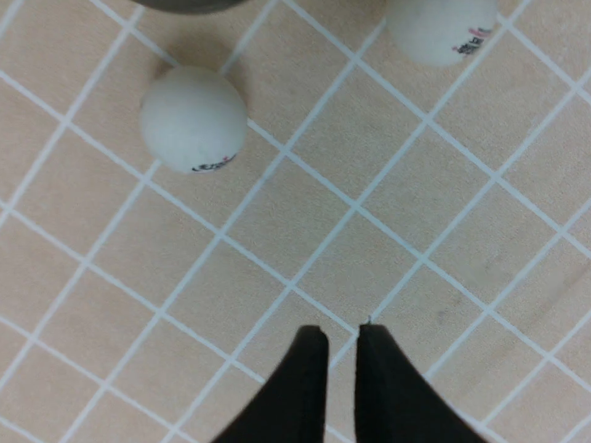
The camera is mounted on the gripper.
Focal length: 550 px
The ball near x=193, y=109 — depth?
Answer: 19.7 cm.
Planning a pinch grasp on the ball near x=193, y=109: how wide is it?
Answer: 3.8 cm.
